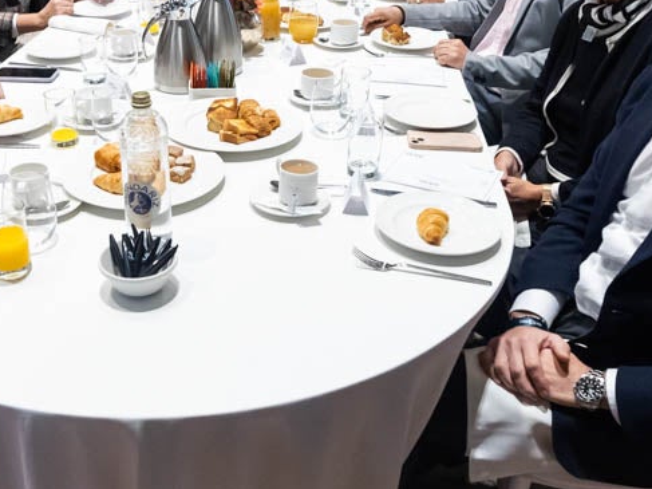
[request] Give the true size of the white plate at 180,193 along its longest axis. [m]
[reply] 0.27 meters.
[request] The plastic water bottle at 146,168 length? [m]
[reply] 0.21 meters.
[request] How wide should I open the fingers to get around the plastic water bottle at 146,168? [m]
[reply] 0.07 meters.
